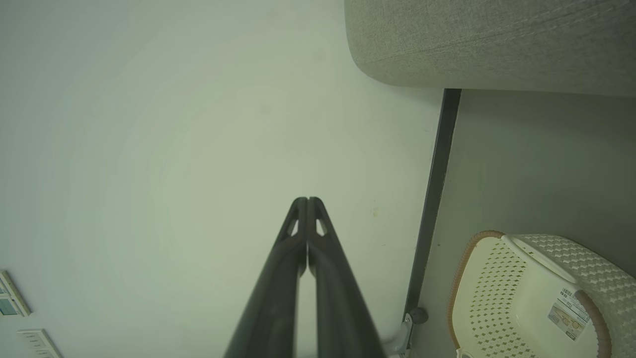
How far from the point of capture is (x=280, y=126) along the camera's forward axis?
596mm

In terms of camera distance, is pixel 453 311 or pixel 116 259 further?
pixel 116 259

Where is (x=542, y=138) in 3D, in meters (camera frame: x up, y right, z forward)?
(0.110, 0.419, 0.440)

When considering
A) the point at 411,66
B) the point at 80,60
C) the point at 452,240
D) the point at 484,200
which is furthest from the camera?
the point at 452,240

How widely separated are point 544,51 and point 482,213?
0.544 meters

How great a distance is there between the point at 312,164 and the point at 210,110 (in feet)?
0.896

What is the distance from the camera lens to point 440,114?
2.121ft

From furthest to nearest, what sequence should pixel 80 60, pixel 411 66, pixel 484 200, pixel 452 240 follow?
pixel 452 240
pixel 484 200
pixel 80 60
pixel 411 66

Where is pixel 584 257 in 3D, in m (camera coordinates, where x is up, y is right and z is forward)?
(-0.087, 0.382, 0.331)

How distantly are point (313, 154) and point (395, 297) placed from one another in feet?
2.133

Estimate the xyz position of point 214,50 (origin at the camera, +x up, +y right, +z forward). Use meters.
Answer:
(0.306, -0.217, 0.502)

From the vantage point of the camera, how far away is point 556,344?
1.423ft

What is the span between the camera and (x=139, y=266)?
0.676 metres

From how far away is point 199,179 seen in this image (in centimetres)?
61.1

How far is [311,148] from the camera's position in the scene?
633 millimetres

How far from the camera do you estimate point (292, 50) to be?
529mm

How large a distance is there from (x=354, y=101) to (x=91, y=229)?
742 mm

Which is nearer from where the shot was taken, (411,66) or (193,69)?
(411,66)

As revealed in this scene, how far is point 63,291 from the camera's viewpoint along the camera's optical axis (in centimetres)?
66.3

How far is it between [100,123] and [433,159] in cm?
82.7

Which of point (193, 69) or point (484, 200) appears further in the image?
point (484, 200)

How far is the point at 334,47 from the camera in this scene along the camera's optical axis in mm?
540

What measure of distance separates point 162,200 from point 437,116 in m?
0.749
